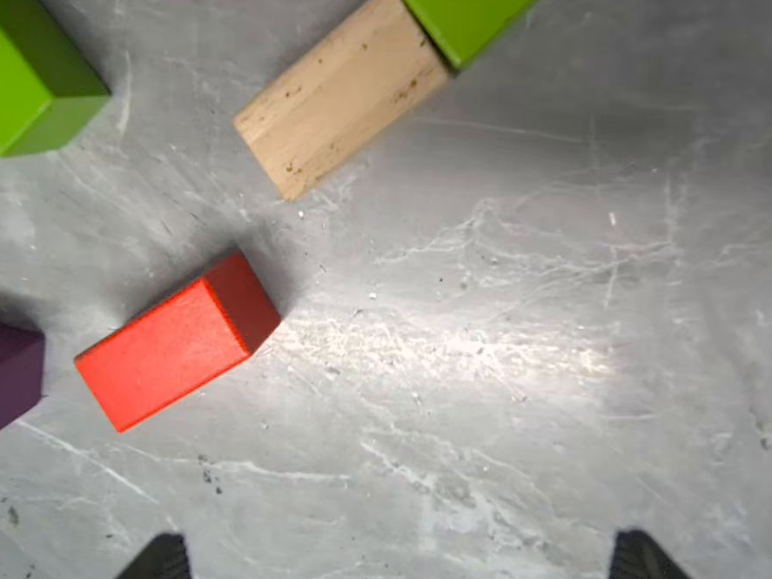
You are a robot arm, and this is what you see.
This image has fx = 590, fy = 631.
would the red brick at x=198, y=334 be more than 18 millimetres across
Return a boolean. True
